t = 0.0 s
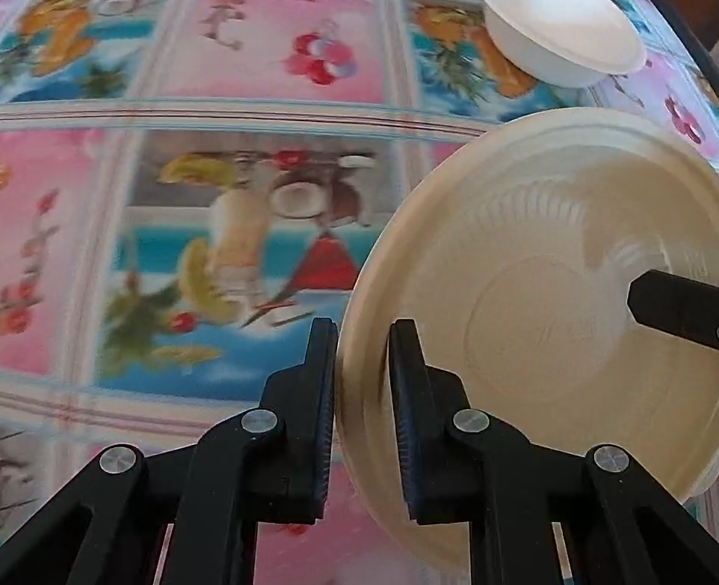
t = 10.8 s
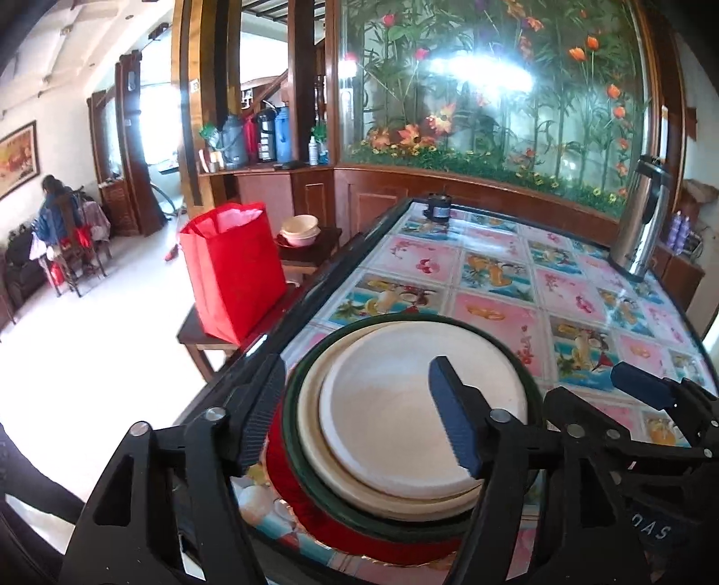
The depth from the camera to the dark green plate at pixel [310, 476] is 117 mm.
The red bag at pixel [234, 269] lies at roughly 577 mm from the camera.
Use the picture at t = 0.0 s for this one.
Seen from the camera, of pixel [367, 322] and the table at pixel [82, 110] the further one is the table at pixel [82, 110].
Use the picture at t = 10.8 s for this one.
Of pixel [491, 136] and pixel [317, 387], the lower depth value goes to pixel [317, 387].
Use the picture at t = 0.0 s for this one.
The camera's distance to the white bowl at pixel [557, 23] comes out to 268 mm.
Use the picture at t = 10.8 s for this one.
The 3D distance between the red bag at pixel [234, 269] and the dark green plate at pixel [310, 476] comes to 543 mm.
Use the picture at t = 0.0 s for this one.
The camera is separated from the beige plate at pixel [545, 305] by 144 mm.
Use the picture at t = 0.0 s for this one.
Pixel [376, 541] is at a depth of 154 mm.
